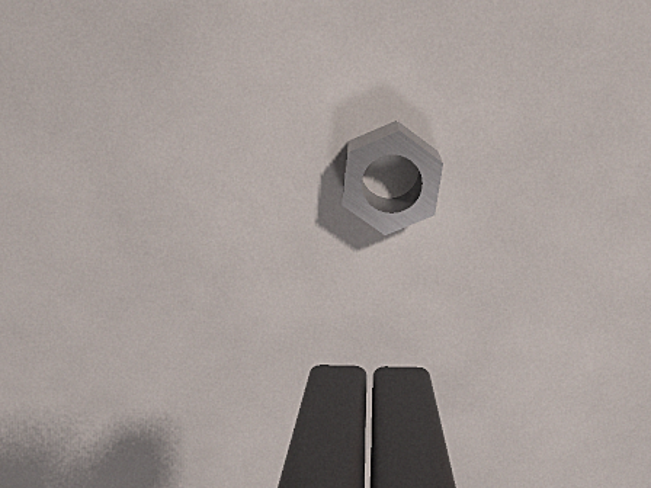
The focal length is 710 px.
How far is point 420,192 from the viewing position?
0.628ft

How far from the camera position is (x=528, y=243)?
0.21 m

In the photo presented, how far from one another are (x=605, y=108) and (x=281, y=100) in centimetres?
9.0

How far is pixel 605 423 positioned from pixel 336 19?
6.12 inches

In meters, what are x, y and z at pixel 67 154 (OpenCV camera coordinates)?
(-0.073, -0.025, 0.205)

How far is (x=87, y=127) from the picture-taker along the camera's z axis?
0.20 meters

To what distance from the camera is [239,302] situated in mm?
220

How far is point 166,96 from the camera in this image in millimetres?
198

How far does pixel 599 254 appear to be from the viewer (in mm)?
210

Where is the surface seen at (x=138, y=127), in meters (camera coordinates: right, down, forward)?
(-0.052, -0.033, 0.202)

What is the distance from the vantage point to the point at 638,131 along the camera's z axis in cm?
19.6

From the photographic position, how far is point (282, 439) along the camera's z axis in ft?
0.78

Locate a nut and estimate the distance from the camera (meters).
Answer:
(406, 204), 0.197 meters
